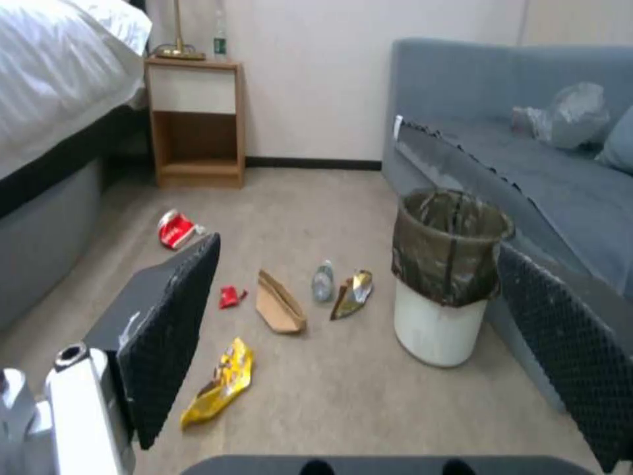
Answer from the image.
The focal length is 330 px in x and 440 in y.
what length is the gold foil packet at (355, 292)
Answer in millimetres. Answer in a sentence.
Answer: Tip to tip, the gold foil packet at (355, 292) measures about 158 millimetres.
